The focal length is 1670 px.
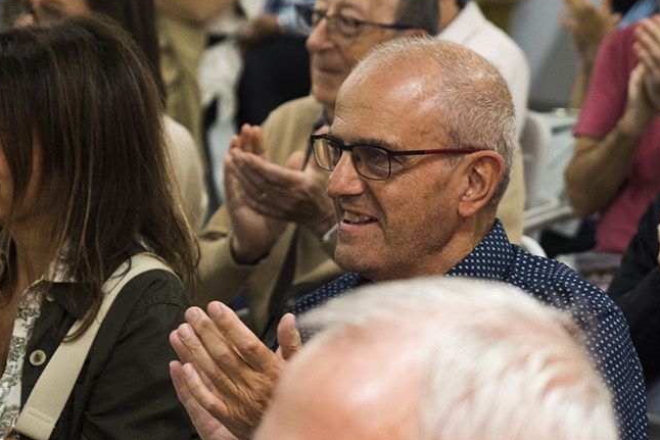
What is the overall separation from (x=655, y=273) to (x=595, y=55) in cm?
197

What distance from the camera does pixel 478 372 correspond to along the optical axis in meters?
1.26

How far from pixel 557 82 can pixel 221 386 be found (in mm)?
6101

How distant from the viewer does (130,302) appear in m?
2.20

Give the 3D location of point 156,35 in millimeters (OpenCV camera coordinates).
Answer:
(-401, -428, 3854)

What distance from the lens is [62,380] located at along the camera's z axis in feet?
7.11

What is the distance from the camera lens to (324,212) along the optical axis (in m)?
2.95

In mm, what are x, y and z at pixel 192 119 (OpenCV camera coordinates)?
(-371, -270, 4497)

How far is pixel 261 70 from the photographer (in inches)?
199

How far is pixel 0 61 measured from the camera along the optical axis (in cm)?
233

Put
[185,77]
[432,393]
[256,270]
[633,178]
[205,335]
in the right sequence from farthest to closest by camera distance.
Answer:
[185,77], [633,178], [256,270], [205,335], [432,393]

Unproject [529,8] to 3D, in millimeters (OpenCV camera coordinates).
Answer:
(942, -999, 7898)

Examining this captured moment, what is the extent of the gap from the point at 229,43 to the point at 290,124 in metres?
1.69

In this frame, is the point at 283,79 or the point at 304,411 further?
the point at 283,79

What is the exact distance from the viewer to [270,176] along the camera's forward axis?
292 cm

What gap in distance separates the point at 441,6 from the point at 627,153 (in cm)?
73

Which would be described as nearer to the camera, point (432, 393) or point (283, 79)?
point (432, 393)

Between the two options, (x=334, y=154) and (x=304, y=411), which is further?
(x=334, y=154)

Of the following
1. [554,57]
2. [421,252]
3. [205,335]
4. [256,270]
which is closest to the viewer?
[205,335]

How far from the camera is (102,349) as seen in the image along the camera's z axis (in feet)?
7.11

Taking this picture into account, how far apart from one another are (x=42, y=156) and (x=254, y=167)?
69cm

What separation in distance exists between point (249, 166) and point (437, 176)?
2.20 feet

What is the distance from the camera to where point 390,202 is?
2.33 metres
